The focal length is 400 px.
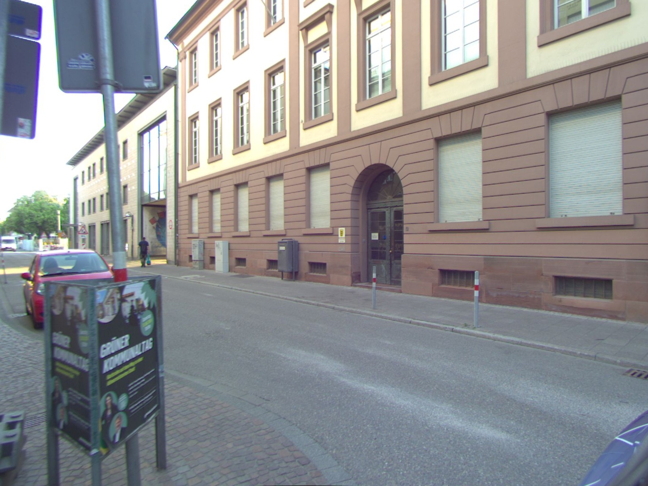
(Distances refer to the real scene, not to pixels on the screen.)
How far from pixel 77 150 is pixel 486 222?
161ft

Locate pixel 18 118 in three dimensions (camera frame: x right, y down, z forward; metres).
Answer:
(-1.97, -0.77, 2.49)

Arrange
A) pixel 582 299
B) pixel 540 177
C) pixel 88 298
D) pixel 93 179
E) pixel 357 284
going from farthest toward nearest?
pixel 93 179 > pixel 357 284 > pixel 540 177 > pixel 582 299 > pixel 88 298

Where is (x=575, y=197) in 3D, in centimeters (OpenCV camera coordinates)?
(517, -92, 852)

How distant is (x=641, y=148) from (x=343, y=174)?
7.72m

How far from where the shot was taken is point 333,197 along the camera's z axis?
13.6 m

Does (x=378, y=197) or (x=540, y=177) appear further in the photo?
(x=378, y=197)

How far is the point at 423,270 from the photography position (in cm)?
1099

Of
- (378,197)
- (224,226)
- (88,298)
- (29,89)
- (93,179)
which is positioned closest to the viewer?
(29,89)

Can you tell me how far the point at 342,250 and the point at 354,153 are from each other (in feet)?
9.97

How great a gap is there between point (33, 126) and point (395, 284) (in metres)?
10.5

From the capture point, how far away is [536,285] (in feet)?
29.1

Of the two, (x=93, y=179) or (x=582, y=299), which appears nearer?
(x=582, y=299)

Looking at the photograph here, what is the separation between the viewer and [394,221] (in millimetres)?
14811

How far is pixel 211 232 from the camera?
2049 cm

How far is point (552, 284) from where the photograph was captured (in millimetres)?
8617

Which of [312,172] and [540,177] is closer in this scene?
[540,177]

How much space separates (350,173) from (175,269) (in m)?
12.2

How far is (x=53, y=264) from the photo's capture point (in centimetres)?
882

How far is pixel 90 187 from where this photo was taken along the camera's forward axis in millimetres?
42921

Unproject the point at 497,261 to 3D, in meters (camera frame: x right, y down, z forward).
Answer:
(4.00, 0.41, 9.47)

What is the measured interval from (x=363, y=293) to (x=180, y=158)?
17.0 m

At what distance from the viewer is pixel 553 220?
28.2ft
